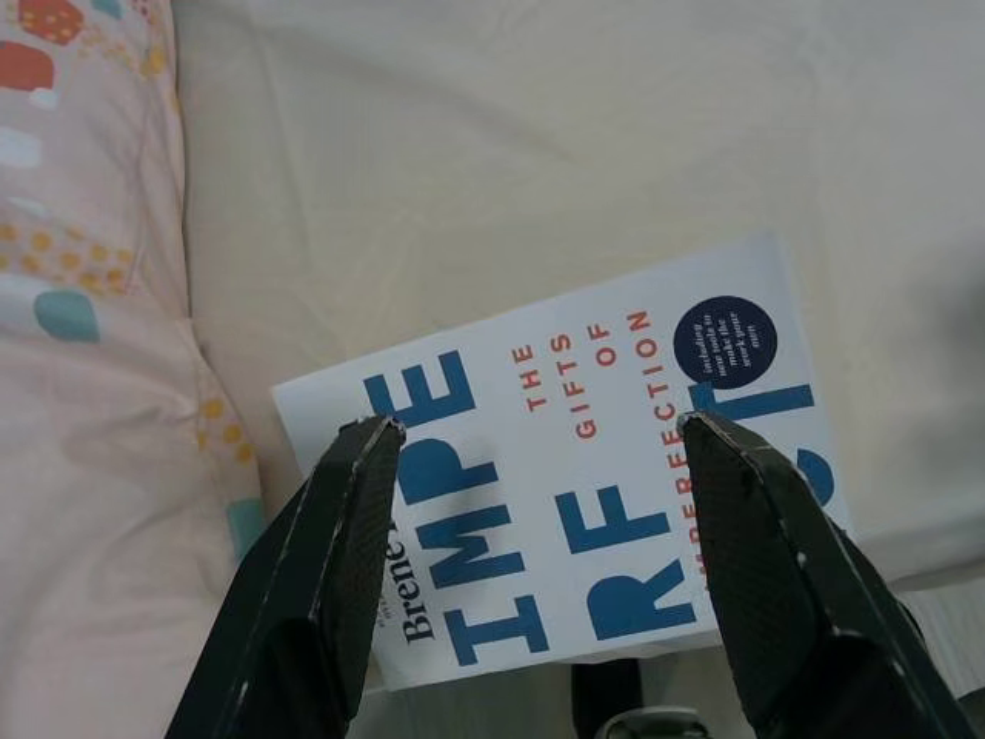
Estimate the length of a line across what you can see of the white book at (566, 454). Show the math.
Actual size ≈ 14.7 cm
Edges: (522, 308), (627, 654)
Apparent size = √((627 − 522)² + (654 − 308)²) = 362 px
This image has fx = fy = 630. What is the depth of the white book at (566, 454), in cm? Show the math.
Distance from the camera = focal length × actual size ÷ apparent size = 630 × 14.7 ÷ 362 = 25.6 cm
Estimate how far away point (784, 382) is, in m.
0.23
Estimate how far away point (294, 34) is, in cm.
38.0
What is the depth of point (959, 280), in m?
0.27
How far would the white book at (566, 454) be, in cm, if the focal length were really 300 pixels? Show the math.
Distance from the camera = focal length × actual size ÷ apparent size = 300 × 14.7 ÷ 362 = 12.2 cm
